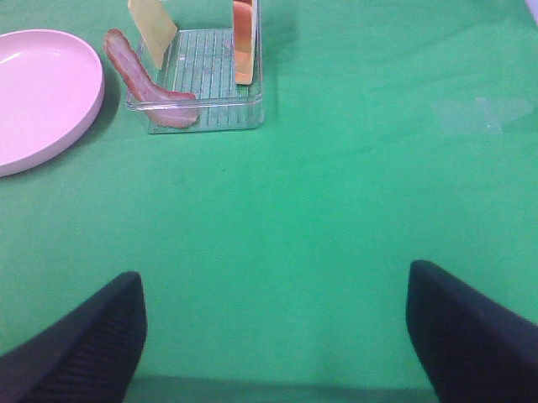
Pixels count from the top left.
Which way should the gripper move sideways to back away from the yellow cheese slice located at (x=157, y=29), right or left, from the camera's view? right
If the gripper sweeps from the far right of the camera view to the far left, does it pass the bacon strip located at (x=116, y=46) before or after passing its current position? after
